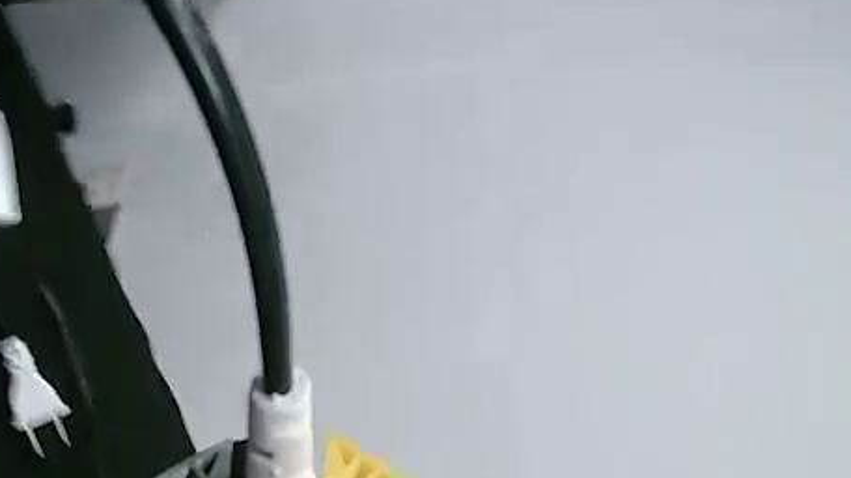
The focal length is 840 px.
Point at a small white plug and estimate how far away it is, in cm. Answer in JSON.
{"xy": [34, 398], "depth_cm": 38.5}
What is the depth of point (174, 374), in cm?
122.1
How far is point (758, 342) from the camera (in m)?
0.994
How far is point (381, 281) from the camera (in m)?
1.197
